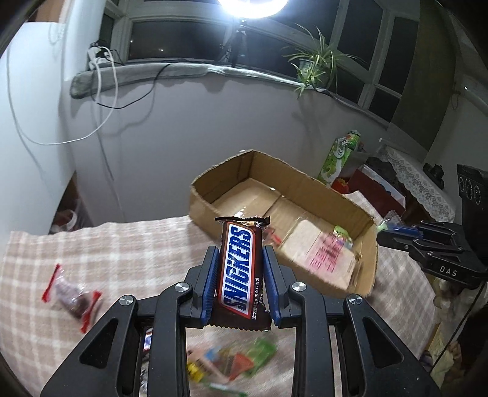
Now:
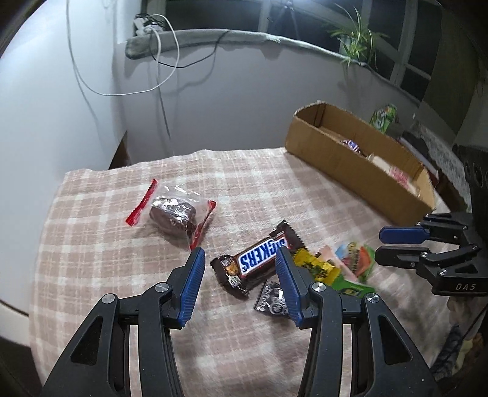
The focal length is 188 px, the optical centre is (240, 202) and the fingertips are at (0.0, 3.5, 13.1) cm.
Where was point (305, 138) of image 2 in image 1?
[202, 212]
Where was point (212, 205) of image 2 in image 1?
[97, 296]
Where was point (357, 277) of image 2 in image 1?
[233, 379]
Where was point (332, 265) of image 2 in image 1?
[199, 367]
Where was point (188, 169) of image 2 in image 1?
[90, 248]
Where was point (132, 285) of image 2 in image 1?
[53, 347]
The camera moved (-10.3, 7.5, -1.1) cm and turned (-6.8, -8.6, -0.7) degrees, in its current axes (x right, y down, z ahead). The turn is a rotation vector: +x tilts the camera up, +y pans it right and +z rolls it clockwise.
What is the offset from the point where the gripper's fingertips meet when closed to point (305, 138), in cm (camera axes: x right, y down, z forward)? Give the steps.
In image 1: (202, 212)
Lens distortion: too large to triangulate
Estimated depth ≈ 24.1 cm
Right of the camera ≈ 9.0 cm
Down from the camera ≈ -9.0 cm
Offset = (right, down, depth) − fingertips = (9.0, -9.0, 24.1) − (0.0, 3.5, 13.1) = (9.0, -12.5, 11.0) cm
Between the fingers? no
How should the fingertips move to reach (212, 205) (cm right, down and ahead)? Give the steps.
In image 1: (97, 296)
Lens distortion: too large to triangulate
Estimated depth ≈ 17.8 cm
Right of the camera = (x − centre x) × depth ÷ focal length = (212 − 240) × 17.8 ÷ 188 = -2.7 cm
Down from the camera = (y − centre y) × depth ÷ focal length = (205 − 202) × 17.8 ÷ 188 = 0.3 cm
Offset = (right, down, depth) − fingertips = (-2.7, 0.3, 17.8) − (0.0, 3.5, 13.1) = (-2.7, -3.2, 4.7) cm
Between the fingers? no
